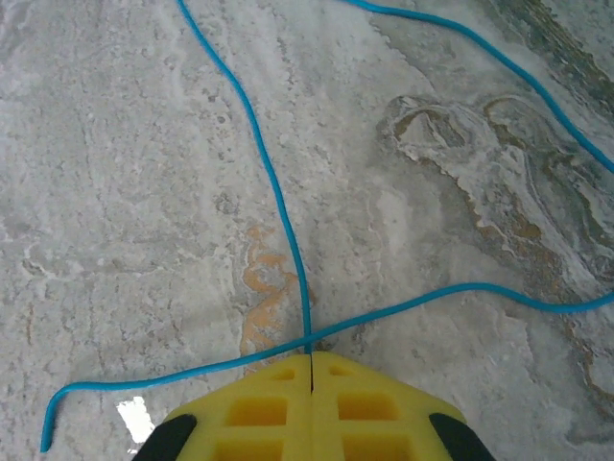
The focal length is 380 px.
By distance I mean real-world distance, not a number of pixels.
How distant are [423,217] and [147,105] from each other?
0.092 m

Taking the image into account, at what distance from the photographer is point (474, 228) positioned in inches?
4.05

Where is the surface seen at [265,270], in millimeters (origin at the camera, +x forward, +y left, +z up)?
(104, 12, -11)

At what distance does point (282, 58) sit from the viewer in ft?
0.392

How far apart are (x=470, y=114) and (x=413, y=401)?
84 millimetres

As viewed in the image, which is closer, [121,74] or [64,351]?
[64,351]

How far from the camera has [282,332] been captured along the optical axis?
0.100m

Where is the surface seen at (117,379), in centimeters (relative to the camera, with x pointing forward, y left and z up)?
(9.9, 5.1, -4.0)

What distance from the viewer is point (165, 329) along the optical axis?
0.334 feet

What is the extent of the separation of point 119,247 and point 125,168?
0.97 inches

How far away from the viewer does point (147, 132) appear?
11.6 centimetres

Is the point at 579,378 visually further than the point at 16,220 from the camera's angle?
No

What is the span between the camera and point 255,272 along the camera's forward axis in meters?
0.104

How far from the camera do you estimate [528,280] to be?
0.099 m

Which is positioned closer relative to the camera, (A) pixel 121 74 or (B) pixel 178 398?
(B) pixel 178 398

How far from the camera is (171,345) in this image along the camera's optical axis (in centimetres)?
10.1

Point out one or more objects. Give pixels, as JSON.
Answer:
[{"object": "blue cable", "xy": [273, 182]}]

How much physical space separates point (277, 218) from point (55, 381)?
75 mm
